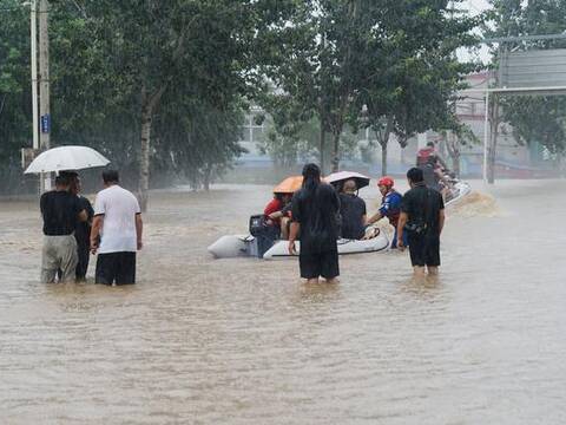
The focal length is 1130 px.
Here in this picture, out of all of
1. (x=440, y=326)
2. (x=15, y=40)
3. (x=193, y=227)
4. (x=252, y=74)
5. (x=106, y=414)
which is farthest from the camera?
(x=15, y=40)

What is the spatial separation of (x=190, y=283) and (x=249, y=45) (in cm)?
1847

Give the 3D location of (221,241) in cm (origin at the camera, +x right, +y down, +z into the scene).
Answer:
(-108, 50, 1965)

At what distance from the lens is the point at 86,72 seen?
108ft

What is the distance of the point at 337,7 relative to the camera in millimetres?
42252

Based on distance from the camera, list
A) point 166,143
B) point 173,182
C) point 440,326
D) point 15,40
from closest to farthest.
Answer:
point 440,326
point 15,40
point 166,143
point 173,182

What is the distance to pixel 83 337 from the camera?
10.3 m

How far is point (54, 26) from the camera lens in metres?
38.3

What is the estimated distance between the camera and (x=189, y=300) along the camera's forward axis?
43.8ft

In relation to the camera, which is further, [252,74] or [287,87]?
[287,87]

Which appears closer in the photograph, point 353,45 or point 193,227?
point 193,227

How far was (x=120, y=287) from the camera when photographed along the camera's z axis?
14.4 meters

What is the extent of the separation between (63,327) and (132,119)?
123 ft

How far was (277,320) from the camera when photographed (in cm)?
1138

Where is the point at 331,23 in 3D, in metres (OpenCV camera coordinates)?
(1.84, -7.13, 42.65)

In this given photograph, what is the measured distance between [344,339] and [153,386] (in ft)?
8.63

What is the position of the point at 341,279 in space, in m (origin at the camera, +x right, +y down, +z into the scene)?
(0.80, 0.91, 15.45)

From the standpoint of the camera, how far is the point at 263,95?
41.8 meters

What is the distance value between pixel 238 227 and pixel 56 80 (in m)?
9.67

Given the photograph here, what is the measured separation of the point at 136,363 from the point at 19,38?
3589cm

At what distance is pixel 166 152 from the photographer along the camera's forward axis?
180 ft

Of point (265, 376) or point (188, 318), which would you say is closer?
point (265, 376)

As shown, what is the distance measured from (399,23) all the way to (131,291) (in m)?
30.9
